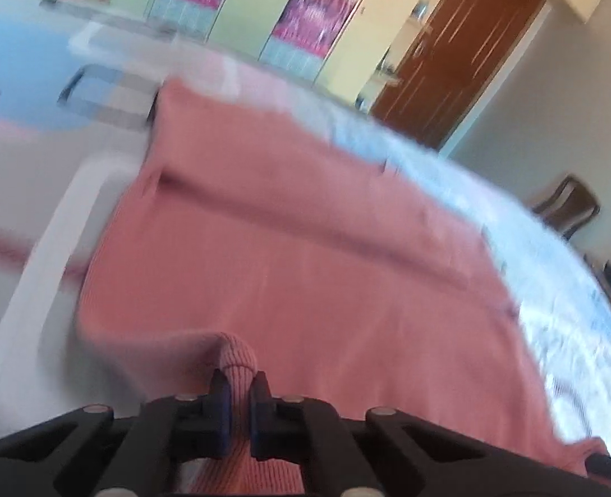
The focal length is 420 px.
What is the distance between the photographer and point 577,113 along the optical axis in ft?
8.740

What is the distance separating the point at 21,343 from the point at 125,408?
67mm

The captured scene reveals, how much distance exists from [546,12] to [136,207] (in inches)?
167.94

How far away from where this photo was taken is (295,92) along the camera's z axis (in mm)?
702

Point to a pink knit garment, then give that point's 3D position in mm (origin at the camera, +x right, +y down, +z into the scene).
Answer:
(295, 237), at (-8, -10, 367)

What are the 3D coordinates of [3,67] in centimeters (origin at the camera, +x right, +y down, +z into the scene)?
(-32.3, -21.3, 34.2)

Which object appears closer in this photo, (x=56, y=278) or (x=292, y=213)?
(x=56, y=278)

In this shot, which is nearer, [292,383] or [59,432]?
[59,432]

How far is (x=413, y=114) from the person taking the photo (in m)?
3.661

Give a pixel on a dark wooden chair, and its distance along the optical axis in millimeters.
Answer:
(568, 203), 2572 millimeters

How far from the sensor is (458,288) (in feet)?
1.576

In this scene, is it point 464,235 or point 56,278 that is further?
point 464,235

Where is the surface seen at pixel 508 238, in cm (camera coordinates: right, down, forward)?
(40.3, -2.5, 75.8)

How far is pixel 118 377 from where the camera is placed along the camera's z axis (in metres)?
0.197

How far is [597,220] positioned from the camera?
7.727ft

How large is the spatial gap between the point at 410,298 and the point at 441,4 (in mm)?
3481

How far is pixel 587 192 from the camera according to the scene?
243.4 cm

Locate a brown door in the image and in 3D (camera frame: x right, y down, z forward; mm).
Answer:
[458, 40], at (1408, -1832, 3201)

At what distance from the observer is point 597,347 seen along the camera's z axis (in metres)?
0.673

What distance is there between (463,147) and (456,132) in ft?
0.545
